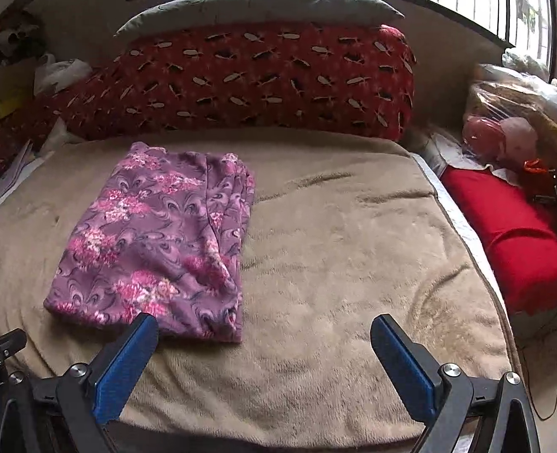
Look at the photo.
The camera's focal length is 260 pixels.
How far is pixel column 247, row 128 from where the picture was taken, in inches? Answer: About 20.4 inches
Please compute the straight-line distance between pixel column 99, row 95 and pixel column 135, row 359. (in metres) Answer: About 0.732 metres
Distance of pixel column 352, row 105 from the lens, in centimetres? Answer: About 54.5 centimetres
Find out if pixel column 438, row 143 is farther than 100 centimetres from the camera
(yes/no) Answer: No
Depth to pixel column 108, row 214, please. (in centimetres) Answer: About 26.8 centimetres
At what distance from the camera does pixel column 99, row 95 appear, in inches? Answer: About 20.1 inches
